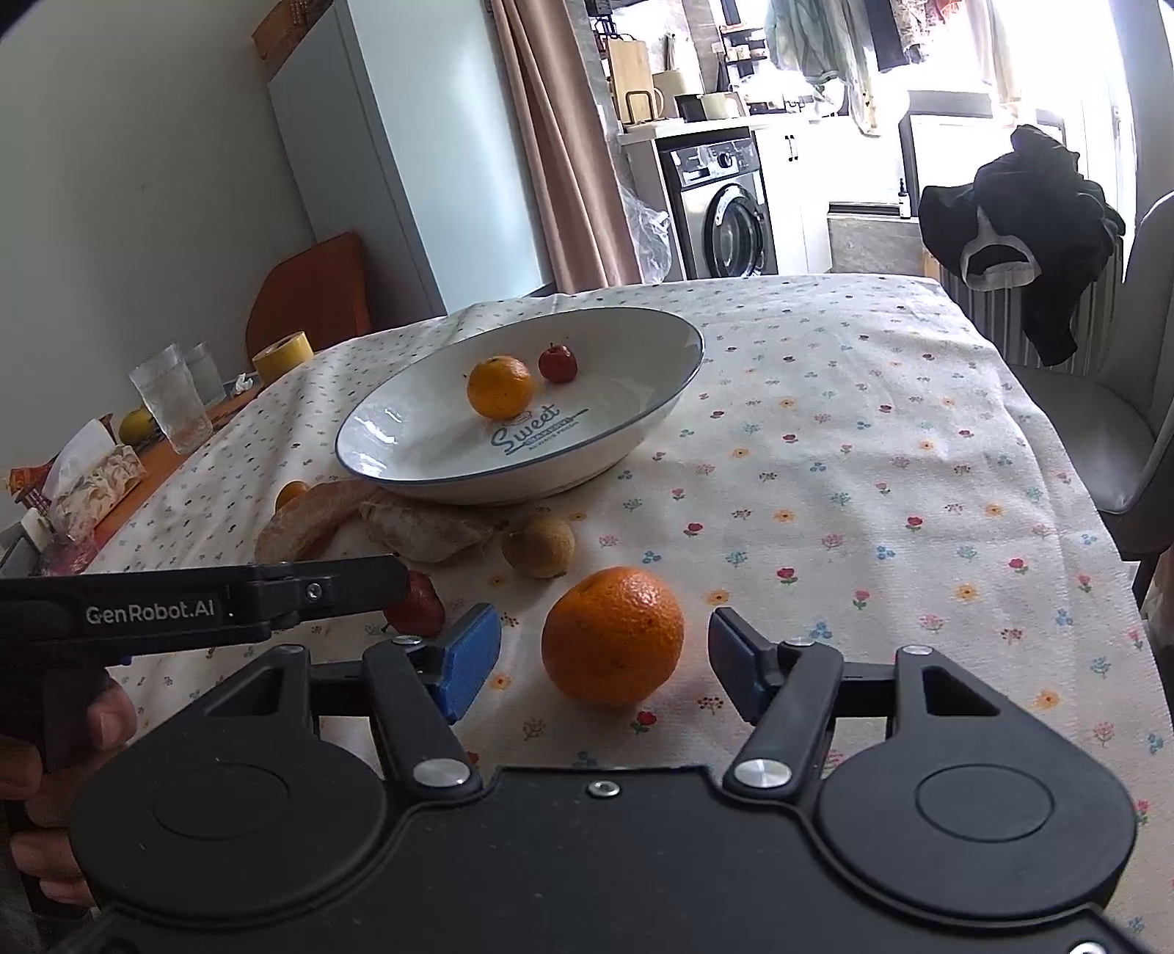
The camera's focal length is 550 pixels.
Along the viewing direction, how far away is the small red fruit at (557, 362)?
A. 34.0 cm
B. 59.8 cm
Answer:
A.
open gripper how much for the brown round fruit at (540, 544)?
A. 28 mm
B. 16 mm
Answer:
A.
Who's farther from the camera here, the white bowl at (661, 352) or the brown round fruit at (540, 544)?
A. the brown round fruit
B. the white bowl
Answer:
B.
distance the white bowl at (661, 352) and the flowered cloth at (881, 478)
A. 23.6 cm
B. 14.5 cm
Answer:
B.
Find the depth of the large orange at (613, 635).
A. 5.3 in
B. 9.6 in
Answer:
A.
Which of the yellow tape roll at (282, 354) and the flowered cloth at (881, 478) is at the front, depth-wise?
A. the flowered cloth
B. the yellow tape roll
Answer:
A.
